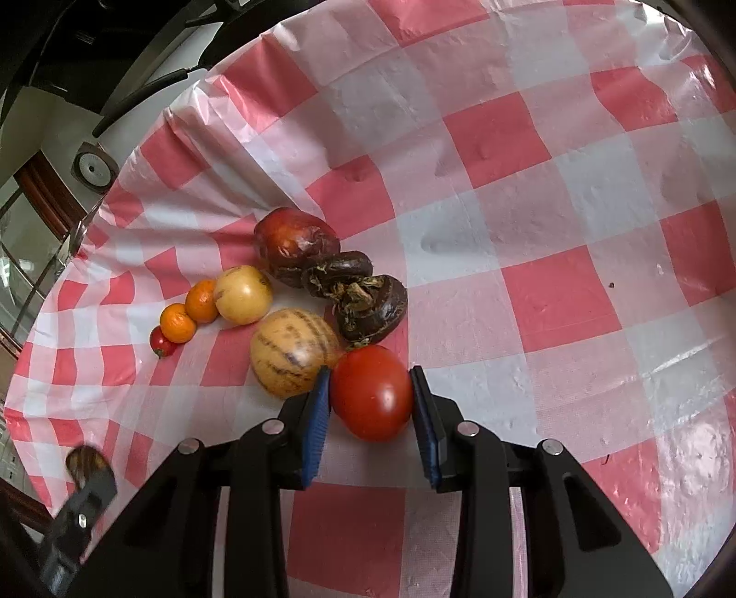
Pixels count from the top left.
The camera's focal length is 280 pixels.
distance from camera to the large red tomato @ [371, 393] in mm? 100
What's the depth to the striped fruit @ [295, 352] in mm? 123
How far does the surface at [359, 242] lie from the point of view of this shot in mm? 202
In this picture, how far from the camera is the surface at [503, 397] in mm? 109
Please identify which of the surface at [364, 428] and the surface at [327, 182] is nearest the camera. surface at [364, 428]
